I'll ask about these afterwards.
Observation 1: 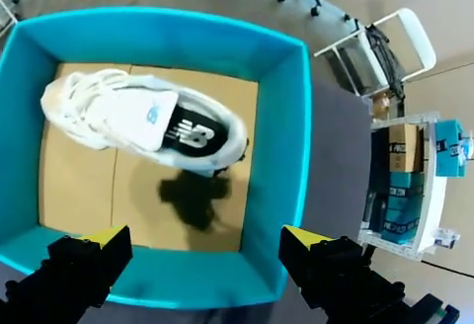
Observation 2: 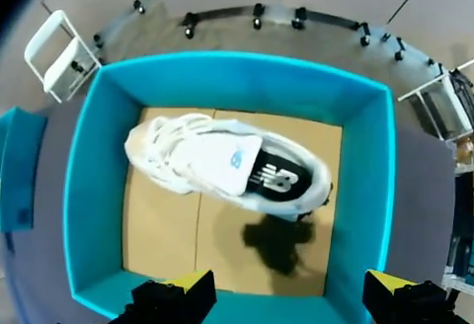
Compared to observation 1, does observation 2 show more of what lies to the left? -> yes
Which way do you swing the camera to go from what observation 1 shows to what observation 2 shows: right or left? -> left
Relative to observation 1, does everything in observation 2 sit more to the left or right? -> right
